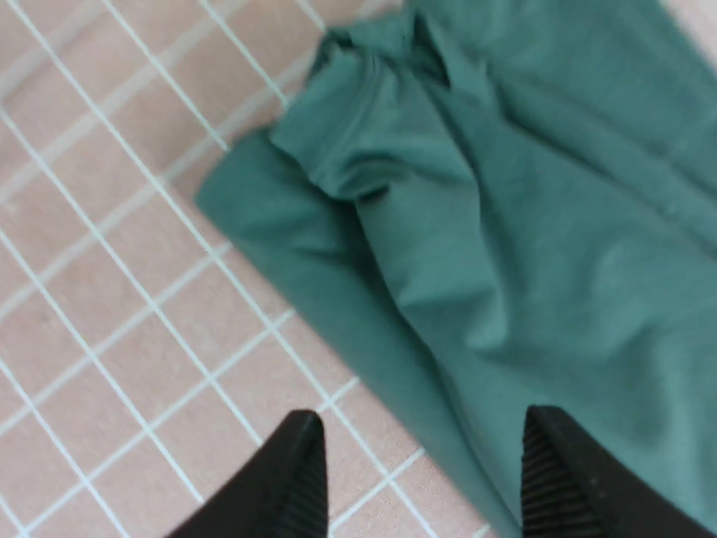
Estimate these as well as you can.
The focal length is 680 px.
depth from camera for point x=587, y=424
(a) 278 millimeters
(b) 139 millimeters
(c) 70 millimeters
(a) 278 millimeters
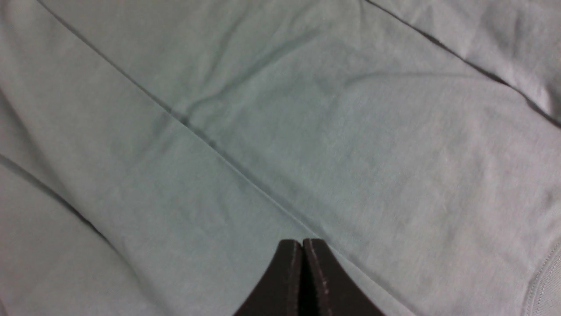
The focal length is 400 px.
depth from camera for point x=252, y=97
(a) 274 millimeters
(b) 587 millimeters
(a) 274 millimeters
